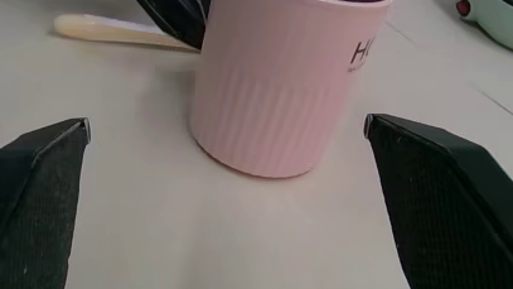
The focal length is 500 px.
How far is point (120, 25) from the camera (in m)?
0.321
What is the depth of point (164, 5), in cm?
28.8
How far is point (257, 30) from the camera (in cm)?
21.4
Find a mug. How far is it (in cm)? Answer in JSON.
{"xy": [298, 15], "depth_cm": 20.0}
